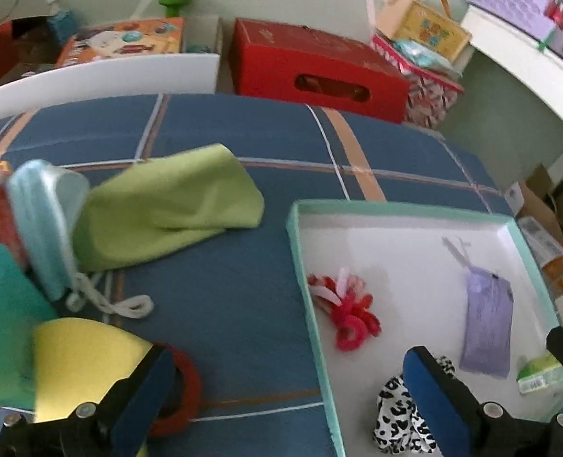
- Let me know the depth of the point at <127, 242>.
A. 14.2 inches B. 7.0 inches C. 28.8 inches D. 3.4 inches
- B
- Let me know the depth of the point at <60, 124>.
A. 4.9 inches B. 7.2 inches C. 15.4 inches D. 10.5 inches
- D
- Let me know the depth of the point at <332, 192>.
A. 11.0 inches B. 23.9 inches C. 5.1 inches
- A
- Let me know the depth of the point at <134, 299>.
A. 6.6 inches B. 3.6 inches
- A
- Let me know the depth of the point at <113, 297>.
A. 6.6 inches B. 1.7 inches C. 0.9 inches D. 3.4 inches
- A
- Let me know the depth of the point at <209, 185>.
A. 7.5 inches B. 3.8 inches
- A
